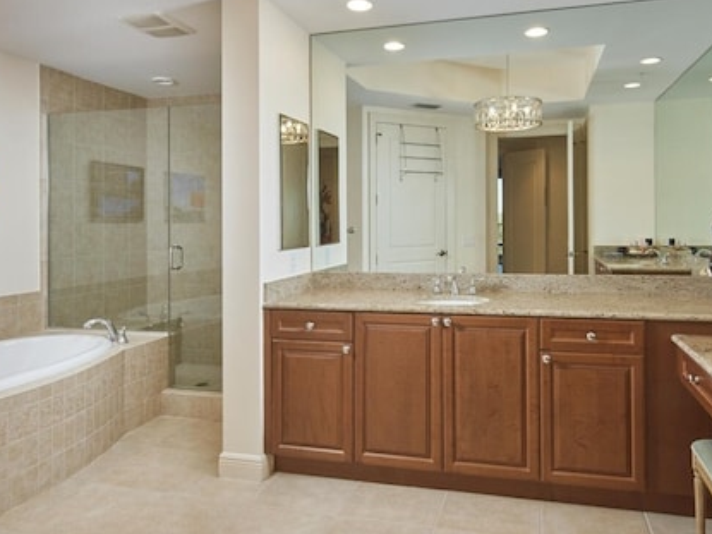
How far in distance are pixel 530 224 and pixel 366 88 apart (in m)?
1.32

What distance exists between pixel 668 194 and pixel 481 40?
1371mm

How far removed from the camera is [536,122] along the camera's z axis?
9.71ft

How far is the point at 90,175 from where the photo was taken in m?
4.45

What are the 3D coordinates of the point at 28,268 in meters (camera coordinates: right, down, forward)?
(-2.27, 0.01, 4.04)

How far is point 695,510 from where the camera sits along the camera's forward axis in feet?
6.66

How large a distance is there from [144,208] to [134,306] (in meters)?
0.80

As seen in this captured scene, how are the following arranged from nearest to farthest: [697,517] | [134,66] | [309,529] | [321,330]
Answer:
[697,517]
[309,529]
[321,330]
[134,66]

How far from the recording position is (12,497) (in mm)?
2648

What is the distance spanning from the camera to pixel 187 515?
8.21 ft

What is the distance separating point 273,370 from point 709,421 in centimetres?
210

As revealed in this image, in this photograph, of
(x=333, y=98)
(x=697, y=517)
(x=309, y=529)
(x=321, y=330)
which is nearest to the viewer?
(x=697, y=517)

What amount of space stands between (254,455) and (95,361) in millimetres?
1147

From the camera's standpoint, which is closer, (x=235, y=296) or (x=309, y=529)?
(x=309, y=529)

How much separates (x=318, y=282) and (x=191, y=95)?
7.99 feet

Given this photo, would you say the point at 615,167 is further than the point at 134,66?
No

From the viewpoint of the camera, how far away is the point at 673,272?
2.72m

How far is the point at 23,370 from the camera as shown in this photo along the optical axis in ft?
12.2

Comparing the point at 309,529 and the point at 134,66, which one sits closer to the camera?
the point at 309,529

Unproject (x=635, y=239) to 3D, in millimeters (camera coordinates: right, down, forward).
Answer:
(1585, -156, 2825)

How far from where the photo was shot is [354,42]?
3.20 m

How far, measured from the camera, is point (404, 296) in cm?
300

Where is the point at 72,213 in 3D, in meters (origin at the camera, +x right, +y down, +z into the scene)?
(-2.13, -0.41, 4.35)
